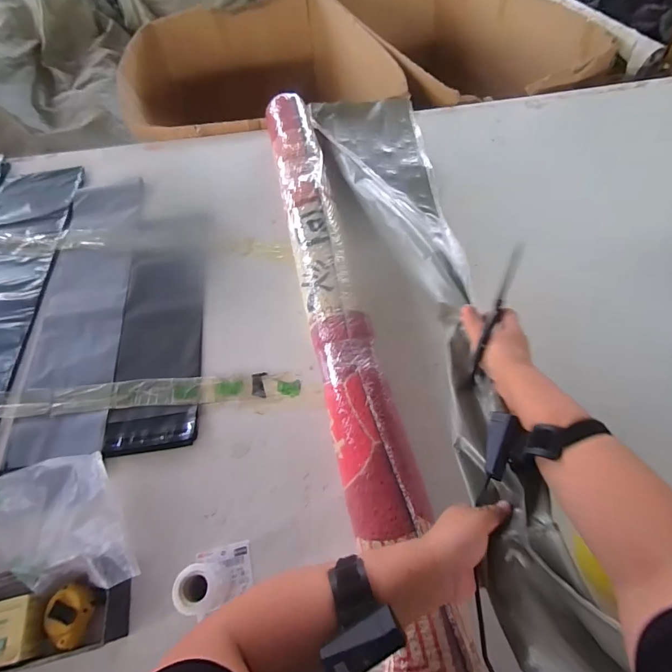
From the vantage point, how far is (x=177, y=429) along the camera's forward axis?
619 millimetres

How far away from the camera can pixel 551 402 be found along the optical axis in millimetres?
393

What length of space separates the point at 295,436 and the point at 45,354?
49.7 cm

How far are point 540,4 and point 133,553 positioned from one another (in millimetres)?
1955

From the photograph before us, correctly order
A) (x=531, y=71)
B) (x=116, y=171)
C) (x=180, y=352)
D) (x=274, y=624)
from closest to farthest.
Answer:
(x=274, y=624), (x=180, y=352), (x=116, y=171), (x=531, y=71)

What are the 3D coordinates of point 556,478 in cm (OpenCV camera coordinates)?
(21.3, 13.8, 37.0)

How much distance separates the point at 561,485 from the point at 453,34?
2056mm

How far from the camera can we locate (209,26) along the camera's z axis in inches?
57.57

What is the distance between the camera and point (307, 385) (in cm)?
65.4

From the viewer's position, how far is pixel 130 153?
0.981 m

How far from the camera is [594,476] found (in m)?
0.340

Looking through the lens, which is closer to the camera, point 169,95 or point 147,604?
point 147,604

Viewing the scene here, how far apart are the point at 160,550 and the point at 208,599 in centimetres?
12.0

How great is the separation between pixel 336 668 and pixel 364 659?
0.079 feet

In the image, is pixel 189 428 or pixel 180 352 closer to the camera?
pixel 189 428

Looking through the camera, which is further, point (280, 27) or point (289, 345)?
point (280, 27)

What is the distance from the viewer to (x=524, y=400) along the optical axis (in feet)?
1.354

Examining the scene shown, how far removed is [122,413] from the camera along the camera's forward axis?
0.642 m

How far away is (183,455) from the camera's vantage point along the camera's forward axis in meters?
0.602

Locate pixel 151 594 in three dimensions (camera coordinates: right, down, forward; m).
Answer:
(-0.250, 0.350, 0.517)

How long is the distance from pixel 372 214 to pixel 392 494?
0.518m

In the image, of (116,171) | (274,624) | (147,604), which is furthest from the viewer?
(116,171)

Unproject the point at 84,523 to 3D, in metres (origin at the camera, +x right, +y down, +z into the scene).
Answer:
(-0.331, 0.247, 0.504)
